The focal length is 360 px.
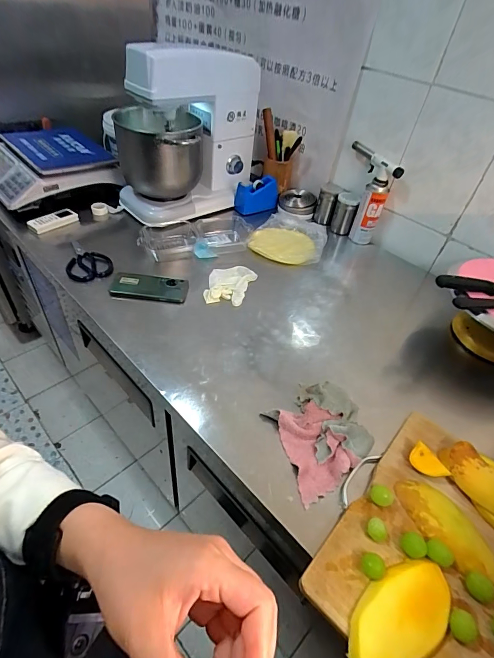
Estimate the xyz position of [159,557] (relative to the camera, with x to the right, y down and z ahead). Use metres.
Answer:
(-0.053, 0.137, 0.215)

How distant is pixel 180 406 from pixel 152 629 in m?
0.425

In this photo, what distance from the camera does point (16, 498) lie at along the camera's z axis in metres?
0.267

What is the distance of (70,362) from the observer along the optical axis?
4.823 ft

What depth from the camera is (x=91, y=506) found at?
26.3 centimetres

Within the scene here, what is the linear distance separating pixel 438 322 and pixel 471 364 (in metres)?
0.139

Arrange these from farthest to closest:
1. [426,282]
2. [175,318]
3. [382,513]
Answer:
[426,282], [175,318], [382,513]

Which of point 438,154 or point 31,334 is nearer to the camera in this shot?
point 438,154

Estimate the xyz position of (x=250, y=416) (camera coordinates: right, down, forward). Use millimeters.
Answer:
(5, 150, 615)

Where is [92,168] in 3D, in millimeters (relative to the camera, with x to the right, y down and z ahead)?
(-430, -447, 996)

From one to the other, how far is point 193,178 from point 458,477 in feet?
3.064

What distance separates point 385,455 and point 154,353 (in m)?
0.442

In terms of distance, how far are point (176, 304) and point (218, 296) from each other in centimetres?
9.6

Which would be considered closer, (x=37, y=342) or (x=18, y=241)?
(x=18, y=241)

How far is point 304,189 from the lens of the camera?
3.825 feet

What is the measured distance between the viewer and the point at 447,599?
42.6 cm

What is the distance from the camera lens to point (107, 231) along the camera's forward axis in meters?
1.026

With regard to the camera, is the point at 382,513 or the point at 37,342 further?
the point at 37,342

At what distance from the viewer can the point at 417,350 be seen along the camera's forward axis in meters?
0.898

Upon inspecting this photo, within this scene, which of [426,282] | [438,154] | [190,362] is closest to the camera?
[190,362]

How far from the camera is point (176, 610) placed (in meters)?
0.199

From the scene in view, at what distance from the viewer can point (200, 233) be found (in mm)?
1000

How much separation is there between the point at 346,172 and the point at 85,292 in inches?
31.91
